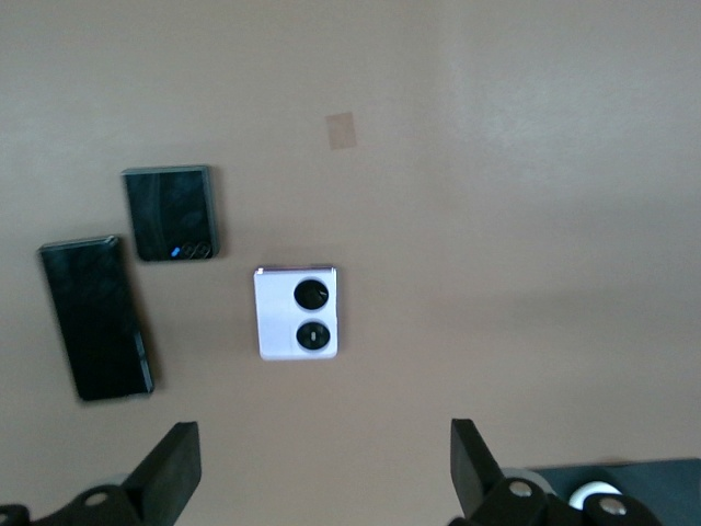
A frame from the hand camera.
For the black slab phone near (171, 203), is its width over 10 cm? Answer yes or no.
no

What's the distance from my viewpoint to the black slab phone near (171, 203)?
37.2 cm

